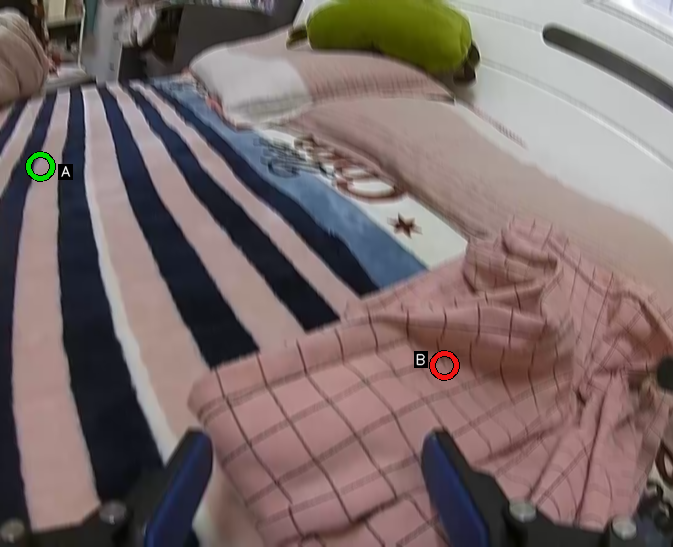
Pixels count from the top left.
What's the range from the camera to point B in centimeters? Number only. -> 15.3
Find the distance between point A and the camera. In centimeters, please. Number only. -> 34.8
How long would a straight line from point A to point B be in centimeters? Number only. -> 48.5
